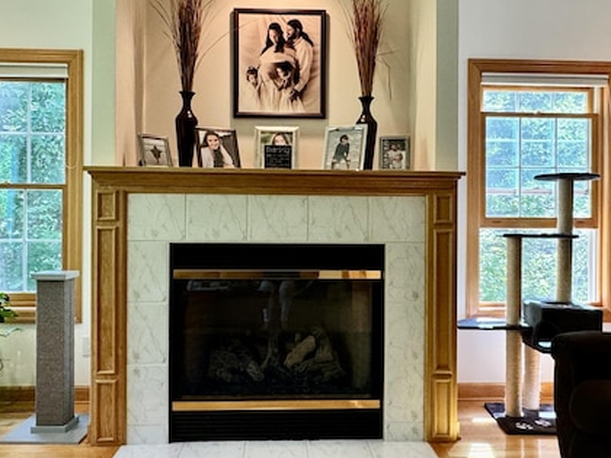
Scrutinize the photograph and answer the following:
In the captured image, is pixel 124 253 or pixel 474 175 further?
pixel 474 175

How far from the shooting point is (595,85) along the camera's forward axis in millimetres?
3317

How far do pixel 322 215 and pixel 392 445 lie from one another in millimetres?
1199

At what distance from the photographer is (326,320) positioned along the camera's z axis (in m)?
2.82

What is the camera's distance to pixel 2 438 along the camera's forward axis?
271cm

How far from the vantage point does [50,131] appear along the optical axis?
326 cm

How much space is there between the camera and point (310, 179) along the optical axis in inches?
105

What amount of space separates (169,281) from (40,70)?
161 cm

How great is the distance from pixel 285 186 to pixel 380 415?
1.27 meters

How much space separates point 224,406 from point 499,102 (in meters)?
2.45

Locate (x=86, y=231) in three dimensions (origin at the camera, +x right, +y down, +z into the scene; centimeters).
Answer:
(-133, 2, 323)

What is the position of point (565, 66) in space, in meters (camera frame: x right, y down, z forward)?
(1.62, -1.02, 3.27)

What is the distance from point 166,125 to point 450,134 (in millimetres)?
1617

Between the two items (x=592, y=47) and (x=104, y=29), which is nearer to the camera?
(x=104, y=29)

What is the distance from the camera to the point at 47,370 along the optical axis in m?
2.73

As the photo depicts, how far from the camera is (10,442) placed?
8.67 ft

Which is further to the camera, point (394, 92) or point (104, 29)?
point (394, 92)

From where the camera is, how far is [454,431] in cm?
271

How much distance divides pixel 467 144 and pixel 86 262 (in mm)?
2456

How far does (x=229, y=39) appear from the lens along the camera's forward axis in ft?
10.2

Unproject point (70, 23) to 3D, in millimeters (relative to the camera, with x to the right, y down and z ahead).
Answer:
(-1412, -1235, 3164)
